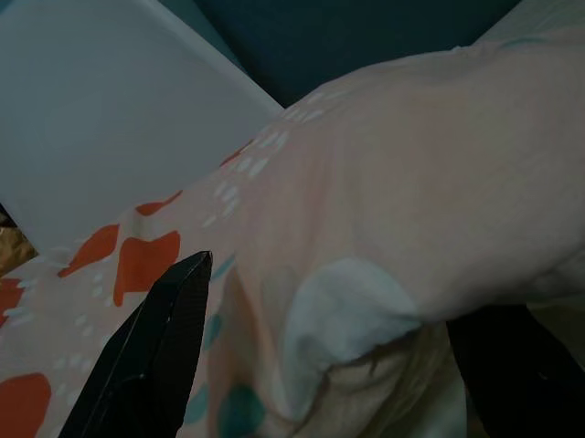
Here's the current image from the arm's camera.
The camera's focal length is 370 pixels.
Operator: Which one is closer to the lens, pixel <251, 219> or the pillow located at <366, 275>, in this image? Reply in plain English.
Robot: The pillow located at <366, 275> sits closer.
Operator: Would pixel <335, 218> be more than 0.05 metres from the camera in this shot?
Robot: Yes
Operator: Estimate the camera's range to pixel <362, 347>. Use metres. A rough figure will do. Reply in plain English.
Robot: Close to 0.08 metres.
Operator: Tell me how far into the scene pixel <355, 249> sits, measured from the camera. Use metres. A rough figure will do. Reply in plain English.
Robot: Around 0.08 metres.
